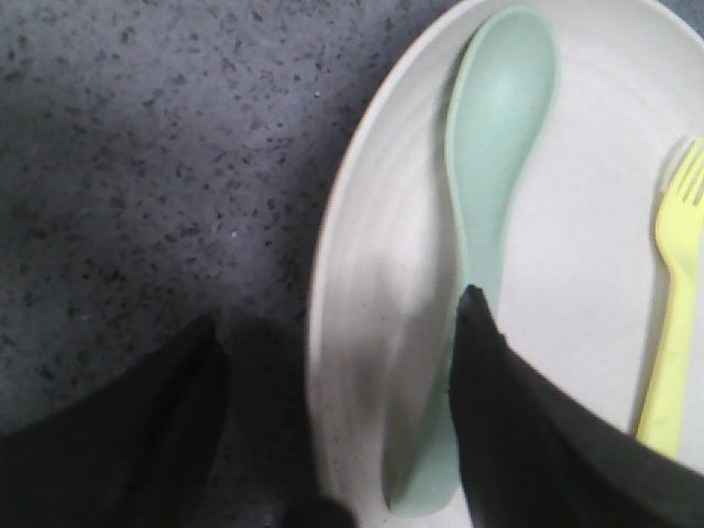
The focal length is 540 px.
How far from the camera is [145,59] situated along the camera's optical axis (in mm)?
133

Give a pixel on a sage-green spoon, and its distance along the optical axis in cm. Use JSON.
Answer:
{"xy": [495, 143], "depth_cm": 16.2}

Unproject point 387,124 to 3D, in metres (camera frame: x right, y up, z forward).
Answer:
(0.009, 0.029, 0.138)

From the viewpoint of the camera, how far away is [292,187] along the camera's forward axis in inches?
5.85

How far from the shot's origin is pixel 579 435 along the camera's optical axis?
0.075m

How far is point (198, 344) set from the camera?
0.103 meters

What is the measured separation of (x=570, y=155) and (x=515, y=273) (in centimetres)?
5.1

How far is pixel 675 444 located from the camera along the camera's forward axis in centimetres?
19.7

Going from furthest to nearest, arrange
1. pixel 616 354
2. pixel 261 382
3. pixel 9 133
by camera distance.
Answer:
1. pixel 616 354
2. pixel 261 382
3. pixel 9 133

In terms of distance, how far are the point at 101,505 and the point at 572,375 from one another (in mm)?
165

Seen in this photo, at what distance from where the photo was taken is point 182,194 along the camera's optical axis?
0.440 feet

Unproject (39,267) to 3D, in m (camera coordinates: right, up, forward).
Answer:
(-0.068, -0.006, 0.118)

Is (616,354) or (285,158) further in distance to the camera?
(616,354)

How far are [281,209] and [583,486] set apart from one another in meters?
0.100

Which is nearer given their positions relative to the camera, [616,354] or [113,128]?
[113,128]

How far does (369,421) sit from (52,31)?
124mm

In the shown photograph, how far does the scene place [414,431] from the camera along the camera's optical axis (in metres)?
0.151

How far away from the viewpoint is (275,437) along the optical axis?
0.139 meters
